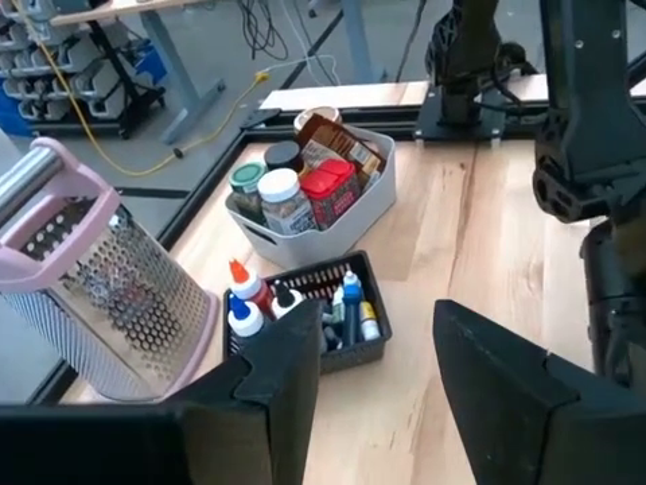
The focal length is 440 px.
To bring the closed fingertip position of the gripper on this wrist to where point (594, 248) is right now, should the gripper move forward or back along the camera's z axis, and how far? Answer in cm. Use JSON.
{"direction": "forward", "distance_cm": 17.7}

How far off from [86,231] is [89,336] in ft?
0.305

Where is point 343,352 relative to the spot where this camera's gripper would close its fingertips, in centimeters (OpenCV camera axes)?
(0.4, 7.7, 27.7)

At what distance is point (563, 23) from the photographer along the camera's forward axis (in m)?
0.266

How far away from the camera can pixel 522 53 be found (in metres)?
0.706

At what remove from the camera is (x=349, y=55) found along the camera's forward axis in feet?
9.850

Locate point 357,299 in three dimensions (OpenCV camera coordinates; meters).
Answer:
(0.033, 0.055, 0.420)

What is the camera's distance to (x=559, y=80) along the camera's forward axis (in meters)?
0.279

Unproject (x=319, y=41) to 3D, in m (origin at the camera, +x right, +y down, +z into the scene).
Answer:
(-0.023, -1.481, 3.214)

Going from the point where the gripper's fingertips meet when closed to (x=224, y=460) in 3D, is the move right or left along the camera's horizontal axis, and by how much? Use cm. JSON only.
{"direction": "left", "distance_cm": 2.5}

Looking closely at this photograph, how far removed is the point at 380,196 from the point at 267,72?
281.5cm

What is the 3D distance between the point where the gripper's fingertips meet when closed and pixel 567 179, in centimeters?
23.6

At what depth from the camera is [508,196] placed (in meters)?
0.534

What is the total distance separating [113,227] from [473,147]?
476 millimetres

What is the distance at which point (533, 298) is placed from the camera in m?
0.426

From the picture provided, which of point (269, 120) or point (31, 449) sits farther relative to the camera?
point (269, 120)

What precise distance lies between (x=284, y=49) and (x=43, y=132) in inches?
71.97

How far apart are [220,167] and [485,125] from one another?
41.6cm

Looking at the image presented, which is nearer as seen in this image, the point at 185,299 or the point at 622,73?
the point at 622,73

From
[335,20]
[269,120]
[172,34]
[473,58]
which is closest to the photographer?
[473,58]

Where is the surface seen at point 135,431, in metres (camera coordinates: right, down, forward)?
(-0.015, 0.015, 0.035)

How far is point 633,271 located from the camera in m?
0.243

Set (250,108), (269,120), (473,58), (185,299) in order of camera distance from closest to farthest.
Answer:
1. (185,299)
2. (473,58)
3. (269,120)
4. (250,108)

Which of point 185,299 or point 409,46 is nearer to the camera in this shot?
point 185,299

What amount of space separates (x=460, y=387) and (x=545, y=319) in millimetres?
372

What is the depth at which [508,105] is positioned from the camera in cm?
62.2

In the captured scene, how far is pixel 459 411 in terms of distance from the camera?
3.48 inches
